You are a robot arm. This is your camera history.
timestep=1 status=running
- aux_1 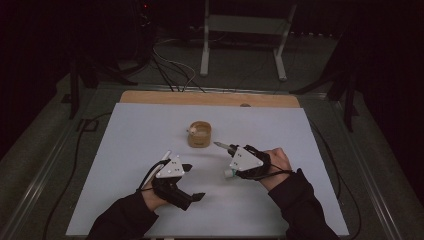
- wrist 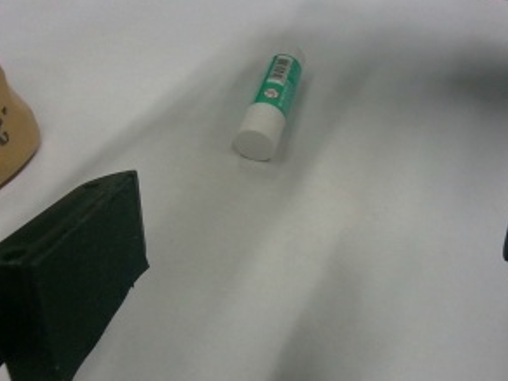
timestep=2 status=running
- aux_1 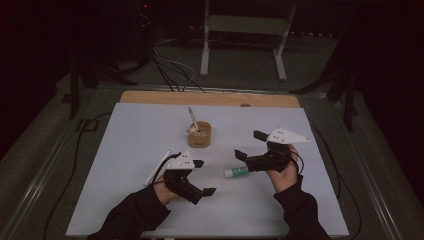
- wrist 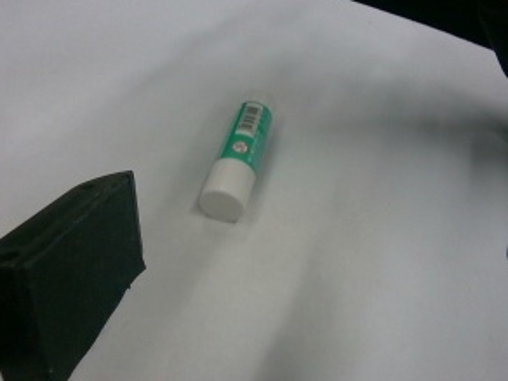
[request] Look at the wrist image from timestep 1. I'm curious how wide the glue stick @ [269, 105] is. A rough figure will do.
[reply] 24 millimetres
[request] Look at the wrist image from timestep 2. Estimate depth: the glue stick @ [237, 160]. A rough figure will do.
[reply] 212 millimetres
